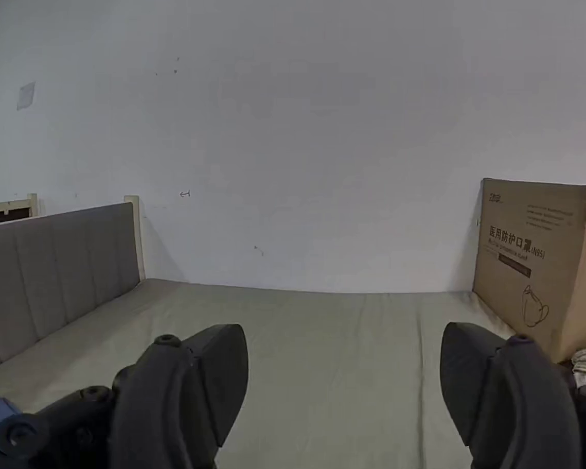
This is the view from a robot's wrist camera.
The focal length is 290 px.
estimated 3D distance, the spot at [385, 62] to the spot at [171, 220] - 112 cm
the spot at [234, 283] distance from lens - 125 cm
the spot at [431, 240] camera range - 110 cm
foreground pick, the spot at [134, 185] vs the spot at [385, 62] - the spot at [385, 62]
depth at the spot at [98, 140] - 123 cm
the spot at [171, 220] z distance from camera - 124 cm
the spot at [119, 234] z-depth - 111 cm
